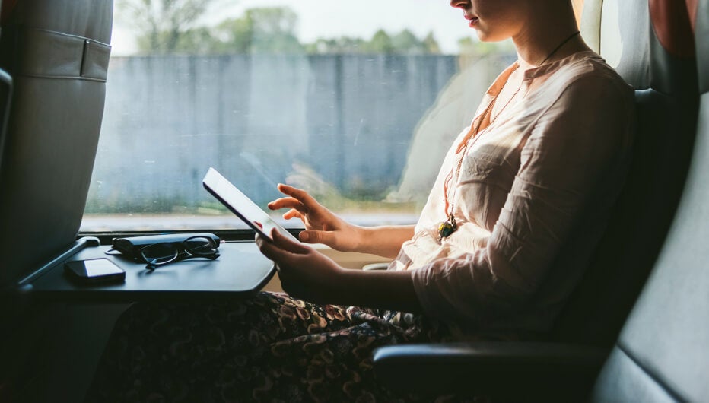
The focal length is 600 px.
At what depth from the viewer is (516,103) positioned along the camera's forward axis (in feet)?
3.82

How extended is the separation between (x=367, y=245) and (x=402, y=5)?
2.45 feet

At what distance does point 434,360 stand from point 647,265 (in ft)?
1.17

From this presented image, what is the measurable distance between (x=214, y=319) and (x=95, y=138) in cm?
59

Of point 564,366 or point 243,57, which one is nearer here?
point 564,366

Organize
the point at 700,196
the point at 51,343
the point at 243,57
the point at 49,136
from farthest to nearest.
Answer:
the point at 243,57 → the point at 51,343 → the point at 49,136 → the point at 700,196

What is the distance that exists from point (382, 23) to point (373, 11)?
0.14ft

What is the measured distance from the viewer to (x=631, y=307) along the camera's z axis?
3.04 ft

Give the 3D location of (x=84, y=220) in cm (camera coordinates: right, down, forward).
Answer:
(-84, 6, 185)

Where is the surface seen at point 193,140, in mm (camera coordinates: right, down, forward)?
(-486, -185, 1804)

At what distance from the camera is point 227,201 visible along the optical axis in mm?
1072

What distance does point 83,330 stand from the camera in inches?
68.4

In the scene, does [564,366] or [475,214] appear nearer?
[564,366]

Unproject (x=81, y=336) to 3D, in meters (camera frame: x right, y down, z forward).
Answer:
(-0.80, 0.39, 1.74)

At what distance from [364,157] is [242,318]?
845 millimetres

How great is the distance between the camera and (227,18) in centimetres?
176

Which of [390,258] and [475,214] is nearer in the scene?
[475,214]

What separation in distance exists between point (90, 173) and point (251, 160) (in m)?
0.50

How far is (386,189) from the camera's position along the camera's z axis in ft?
6.13

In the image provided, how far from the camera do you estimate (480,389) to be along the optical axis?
0.91 meters

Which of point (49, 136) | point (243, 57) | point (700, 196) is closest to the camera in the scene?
point (700, 196)

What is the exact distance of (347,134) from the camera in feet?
5.99

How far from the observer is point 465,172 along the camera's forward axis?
1.16 m
